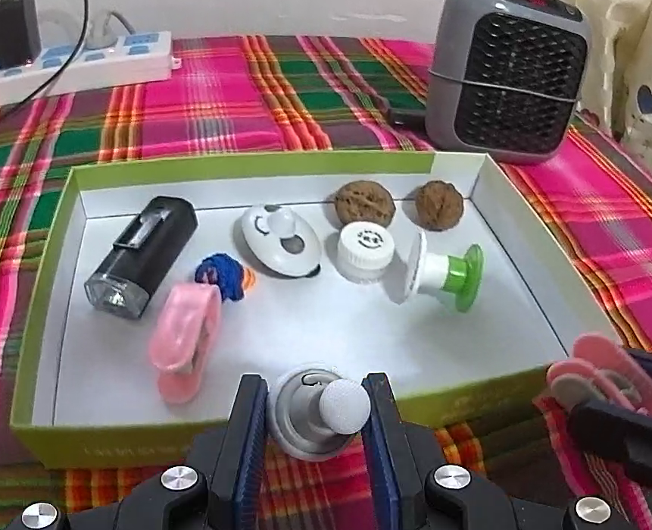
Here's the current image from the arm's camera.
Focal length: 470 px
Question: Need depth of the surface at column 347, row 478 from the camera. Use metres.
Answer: The depth is 0.158 metres.

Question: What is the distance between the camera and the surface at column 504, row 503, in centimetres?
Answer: Approximately 6.9 centimetres.

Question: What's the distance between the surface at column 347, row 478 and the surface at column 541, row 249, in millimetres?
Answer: It's about 152 millimetres.

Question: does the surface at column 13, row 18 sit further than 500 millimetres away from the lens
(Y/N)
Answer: N

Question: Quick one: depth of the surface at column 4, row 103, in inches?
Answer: That's 12.8 inches.

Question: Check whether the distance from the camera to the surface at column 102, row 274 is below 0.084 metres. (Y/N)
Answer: N

